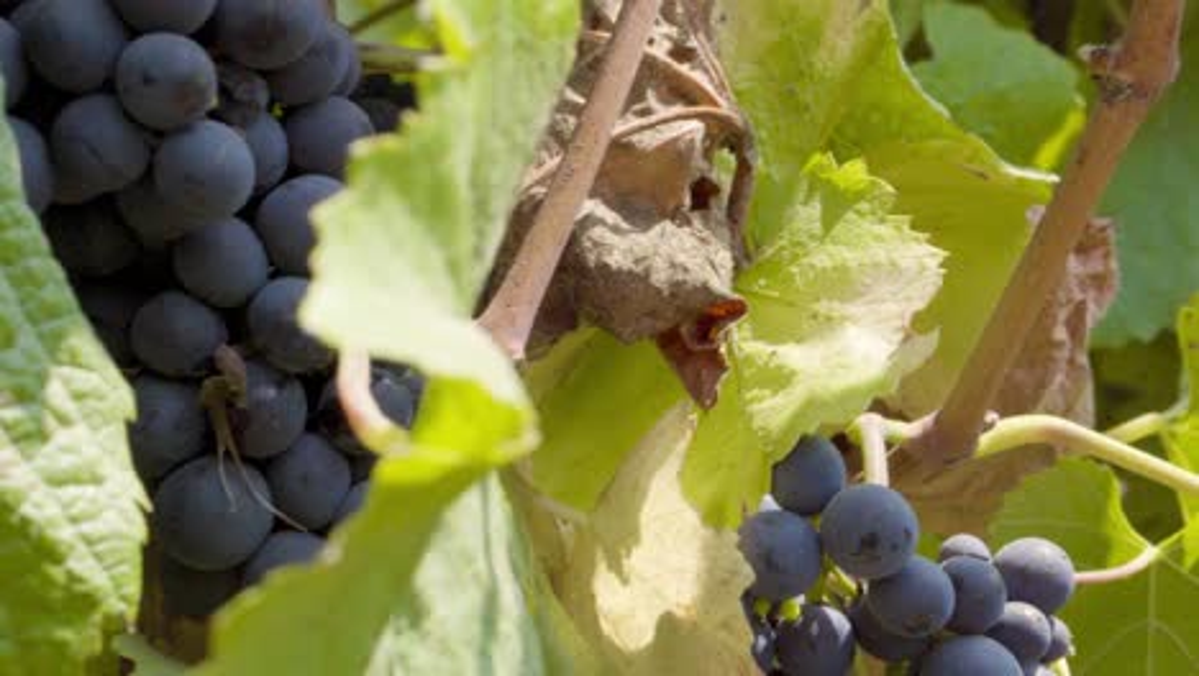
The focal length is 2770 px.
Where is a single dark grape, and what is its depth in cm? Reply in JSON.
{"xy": [211, 513], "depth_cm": 34.2}
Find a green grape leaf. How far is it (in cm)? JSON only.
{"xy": [813, 331], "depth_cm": 39.7}
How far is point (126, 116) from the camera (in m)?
0.337
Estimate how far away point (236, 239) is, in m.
0.345
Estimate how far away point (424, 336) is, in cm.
27.4
